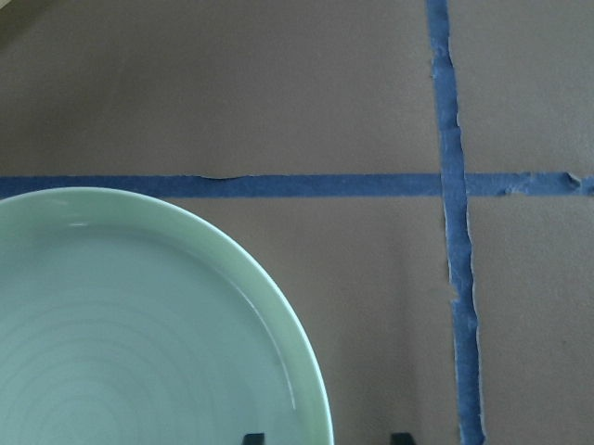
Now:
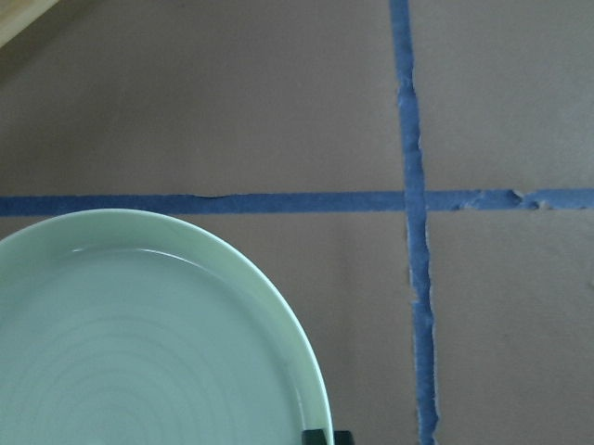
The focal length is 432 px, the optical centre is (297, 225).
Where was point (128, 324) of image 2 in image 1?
[122, 322]
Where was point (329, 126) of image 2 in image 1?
[355, 100]
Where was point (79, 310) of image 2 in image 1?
[67, 304]
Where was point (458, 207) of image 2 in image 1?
[504, 192]
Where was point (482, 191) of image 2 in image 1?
[531, 174]
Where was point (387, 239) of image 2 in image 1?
[422, 228]
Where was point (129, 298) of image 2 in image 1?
[124, 292]
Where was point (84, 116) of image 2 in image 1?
[81, 89]
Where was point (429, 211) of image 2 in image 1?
[470, 197]
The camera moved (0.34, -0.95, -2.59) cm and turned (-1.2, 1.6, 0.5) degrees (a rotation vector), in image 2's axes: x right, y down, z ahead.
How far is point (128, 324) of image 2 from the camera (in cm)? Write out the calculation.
In image 1: (122, 322)
Lens distortion: small
Without the rotation = (122, 322) rotated by (1.2, -1.6, -0.5) degrees = (109, 315)
Disparity in x = 109 − 128 = -19 px
Pixels from centre = 109 − 297 = -188 px
Depth = (focal length × move right − pixels from centre × move ahead) ÷ disparity = (432 × 0.34 − (-188) × (-2.59)) ÷ (-19) = (146.88 − 486.92) ÷ (-19) = -340.04 ÷ (-19) = 17.9 cm
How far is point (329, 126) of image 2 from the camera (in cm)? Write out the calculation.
In image 1: (355, 100)
Lens distortion: small
Without the rotation = (355, 100) rotated by (1.2, -1.6, -0.5) degrees = (342, 90)
Disparity in y = 90 − 126 = -36 px
Pixels from centre = 90 − 225 = -135 px
Depth = (focal length × move down − pixels from centre × move ahead) ÷ disparity = (432 × (-0.95) − (-135) × (-2.59)) ÷ (-36) = (-410.4 − 349.65) ÷ (-36) = -760.05 ÷ (-36) = 21.1 cm
